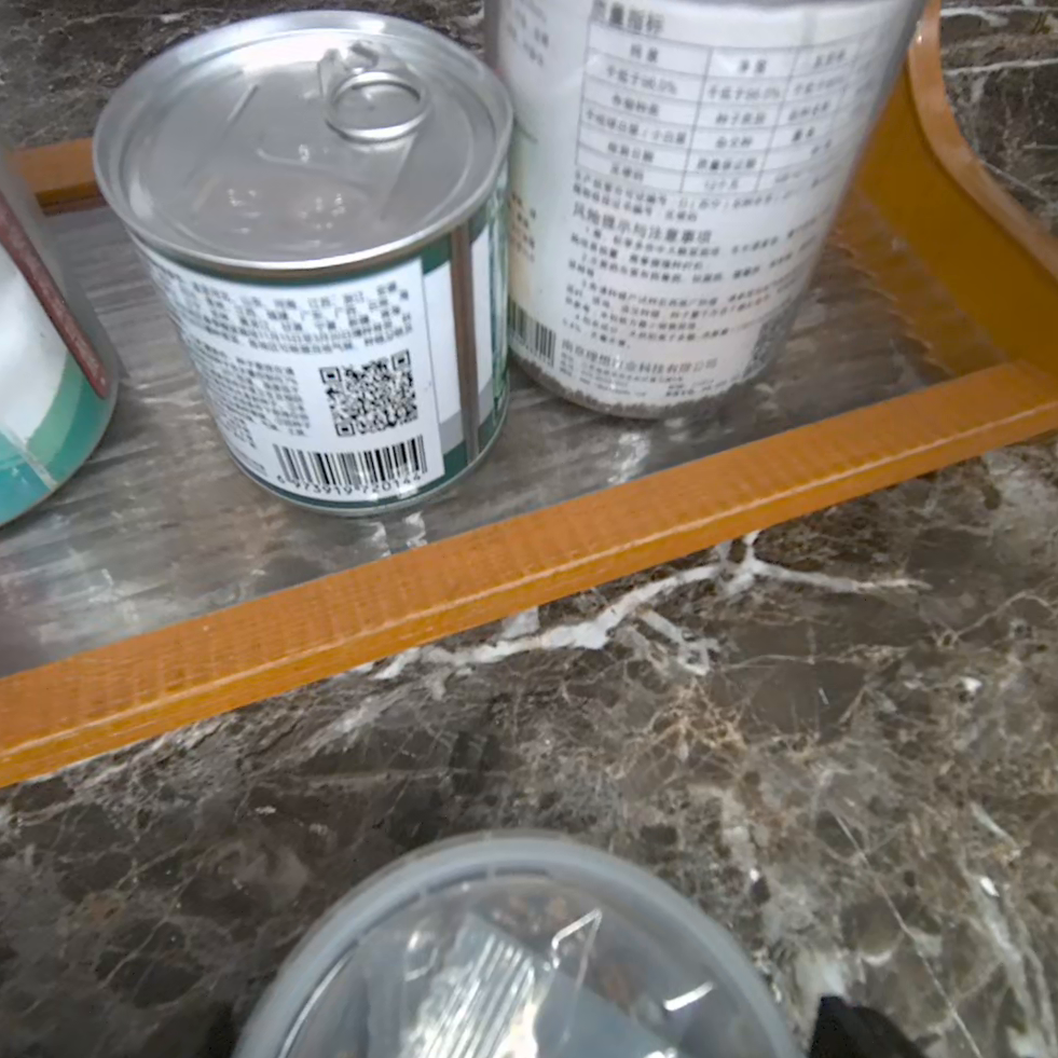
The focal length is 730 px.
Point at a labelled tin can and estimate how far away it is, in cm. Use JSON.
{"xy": [303, 146], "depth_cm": 13.3}
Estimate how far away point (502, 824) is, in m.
0.155
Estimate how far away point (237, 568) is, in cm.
18.0
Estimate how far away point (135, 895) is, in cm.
14.7
